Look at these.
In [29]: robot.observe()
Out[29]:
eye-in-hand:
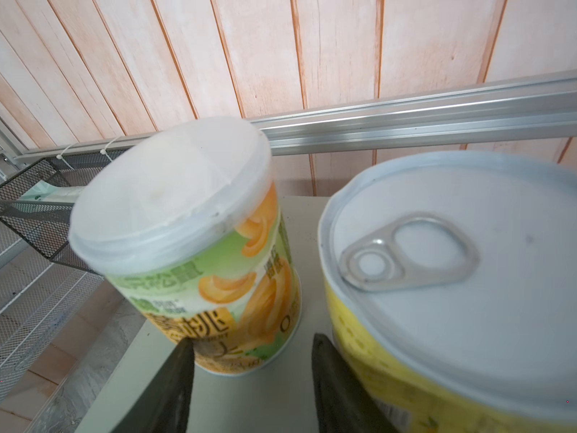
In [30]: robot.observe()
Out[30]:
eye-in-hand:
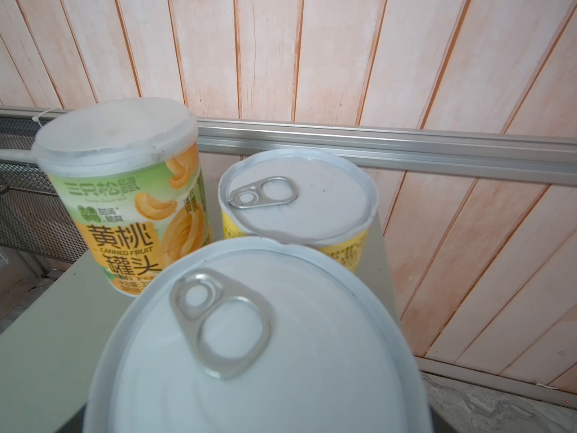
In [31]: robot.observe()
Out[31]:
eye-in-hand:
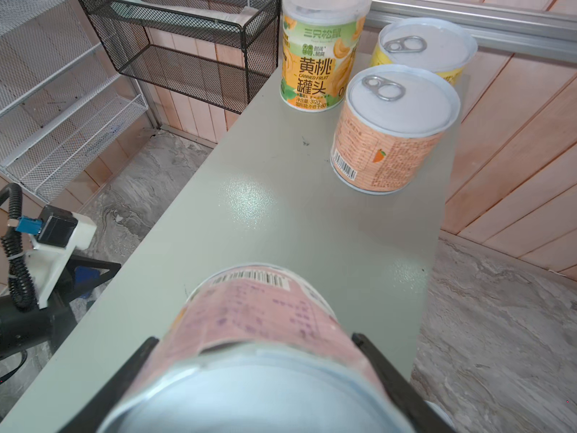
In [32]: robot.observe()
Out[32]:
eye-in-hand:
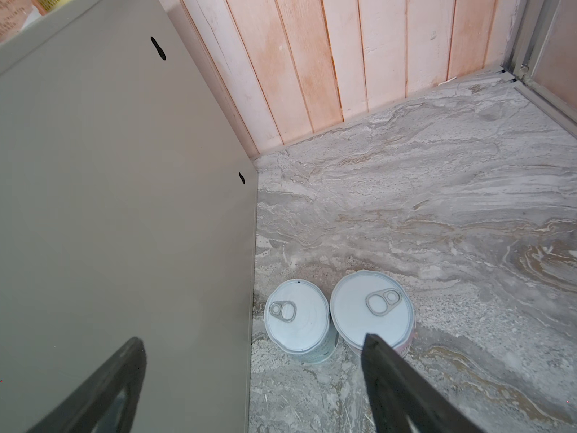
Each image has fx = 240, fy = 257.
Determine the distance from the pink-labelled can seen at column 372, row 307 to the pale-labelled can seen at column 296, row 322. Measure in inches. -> Around 3.1 inches.
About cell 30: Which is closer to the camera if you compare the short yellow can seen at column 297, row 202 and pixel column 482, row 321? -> The short yellow can seen at column 297, row 202.
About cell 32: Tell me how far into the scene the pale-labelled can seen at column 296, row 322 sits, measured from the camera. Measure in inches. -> Around 10.7 inches.
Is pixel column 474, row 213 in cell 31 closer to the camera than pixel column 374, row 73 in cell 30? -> No.
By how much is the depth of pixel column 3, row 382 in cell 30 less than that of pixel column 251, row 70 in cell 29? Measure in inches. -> 6.1 inches.
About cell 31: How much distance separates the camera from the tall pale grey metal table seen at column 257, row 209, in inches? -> Around 8.2 inches.
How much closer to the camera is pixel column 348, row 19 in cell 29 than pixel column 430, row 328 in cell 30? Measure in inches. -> 10.3 inches.
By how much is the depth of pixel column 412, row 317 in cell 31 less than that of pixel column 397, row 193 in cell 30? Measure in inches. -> 6.4 inches.
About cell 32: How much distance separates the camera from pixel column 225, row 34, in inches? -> Around 16.3 inches.
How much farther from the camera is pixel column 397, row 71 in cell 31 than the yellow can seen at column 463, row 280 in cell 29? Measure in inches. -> 5.5 inches.
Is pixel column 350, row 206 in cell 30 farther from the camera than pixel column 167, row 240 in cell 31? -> No.
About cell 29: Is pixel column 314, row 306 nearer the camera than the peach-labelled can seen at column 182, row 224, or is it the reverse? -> The peach-labelled can seen at column 182, row 224.
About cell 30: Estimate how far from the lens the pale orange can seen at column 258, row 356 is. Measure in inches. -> Around 2.4 inches.
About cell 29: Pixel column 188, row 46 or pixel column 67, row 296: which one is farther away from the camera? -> Pixel column 67, row 296.
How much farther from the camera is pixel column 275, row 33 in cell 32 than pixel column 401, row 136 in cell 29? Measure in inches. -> 8.0 inches.
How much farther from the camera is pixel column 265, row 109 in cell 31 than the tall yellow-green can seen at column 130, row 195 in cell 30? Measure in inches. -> 6.9 inches.
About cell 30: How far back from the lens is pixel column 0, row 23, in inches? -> Around 10.1 inches.
